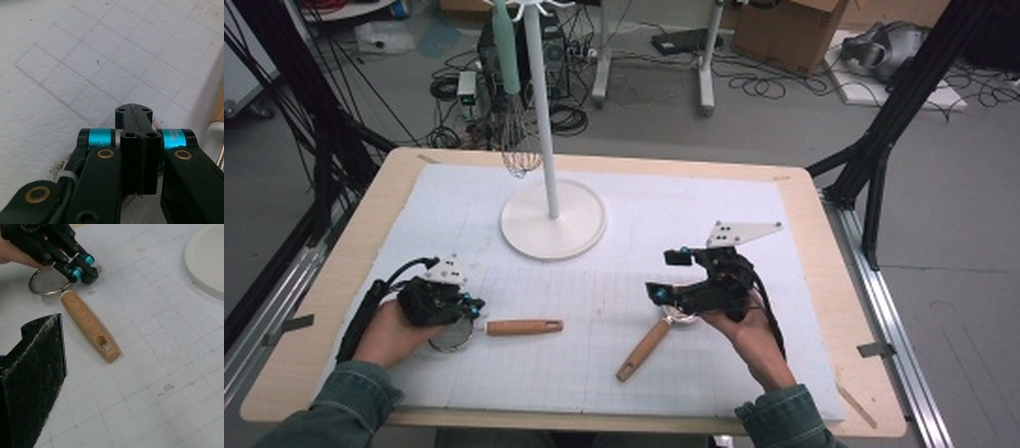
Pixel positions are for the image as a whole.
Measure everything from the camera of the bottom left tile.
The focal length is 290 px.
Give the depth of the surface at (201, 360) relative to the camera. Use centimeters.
26.4
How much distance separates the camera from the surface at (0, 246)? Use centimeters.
38.2
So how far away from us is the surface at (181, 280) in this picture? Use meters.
0.350
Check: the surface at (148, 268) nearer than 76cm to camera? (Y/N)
Y.
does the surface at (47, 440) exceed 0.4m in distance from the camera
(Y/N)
N.
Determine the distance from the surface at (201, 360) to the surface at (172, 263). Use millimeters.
168
